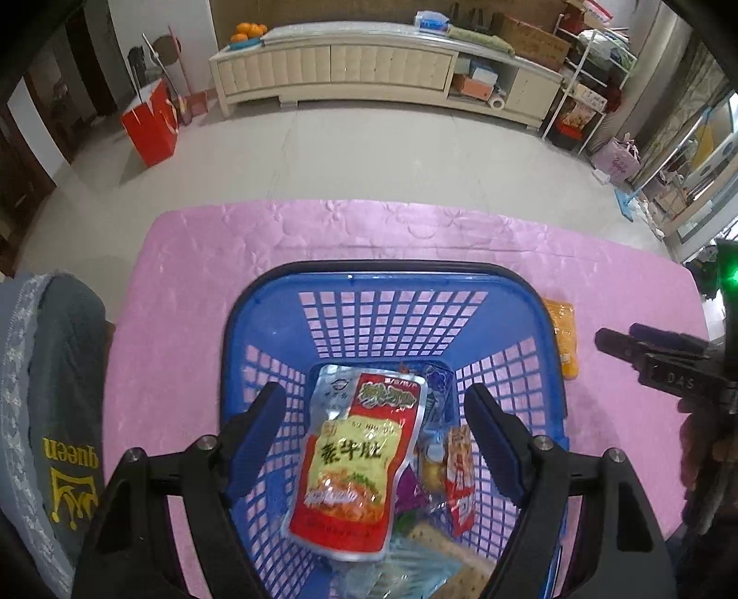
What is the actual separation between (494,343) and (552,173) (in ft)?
4.036

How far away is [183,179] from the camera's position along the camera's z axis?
86.1cm

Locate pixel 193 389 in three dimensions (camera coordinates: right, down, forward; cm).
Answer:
(-16.5, 7.4, 21.4)

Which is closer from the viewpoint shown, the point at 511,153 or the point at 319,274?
the point at 319,274

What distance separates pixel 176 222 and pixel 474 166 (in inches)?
39.35

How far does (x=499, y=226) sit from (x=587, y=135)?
4.671 feet

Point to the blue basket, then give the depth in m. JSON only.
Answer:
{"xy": [392, 281], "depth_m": 0.138}

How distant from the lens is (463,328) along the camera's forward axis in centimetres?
18.6

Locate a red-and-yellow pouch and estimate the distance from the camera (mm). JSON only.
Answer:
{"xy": [355, 465], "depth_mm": 149}

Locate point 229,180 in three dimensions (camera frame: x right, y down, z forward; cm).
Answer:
(-52.3, -46.5, 85.8)

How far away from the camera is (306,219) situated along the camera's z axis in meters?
0.288

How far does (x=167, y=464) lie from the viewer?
58 millimetres

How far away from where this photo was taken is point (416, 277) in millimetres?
138

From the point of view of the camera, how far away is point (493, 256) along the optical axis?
0.288 meters

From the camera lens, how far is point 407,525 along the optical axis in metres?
0.156

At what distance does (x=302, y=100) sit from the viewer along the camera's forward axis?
1054 millimetres

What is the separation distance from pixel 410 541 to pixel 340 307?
174mm

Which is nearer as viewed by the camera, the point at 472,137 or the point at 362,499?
the point at 362,499
